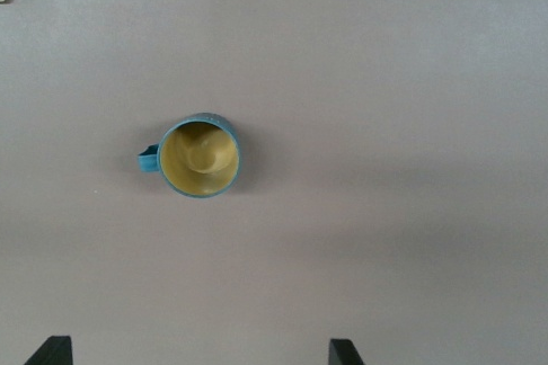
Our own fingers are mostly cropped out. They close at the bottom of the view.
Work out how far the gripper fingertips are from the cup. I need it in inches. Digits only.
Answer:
15.1
